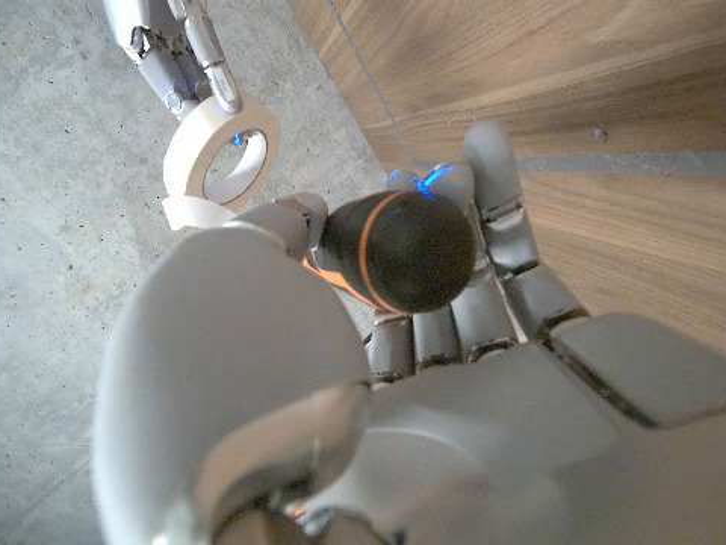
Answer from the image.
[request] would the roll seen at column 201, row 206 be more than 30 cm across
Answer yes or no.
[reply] No
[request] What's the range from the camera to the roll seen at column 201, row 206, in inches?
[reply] 12.2 in
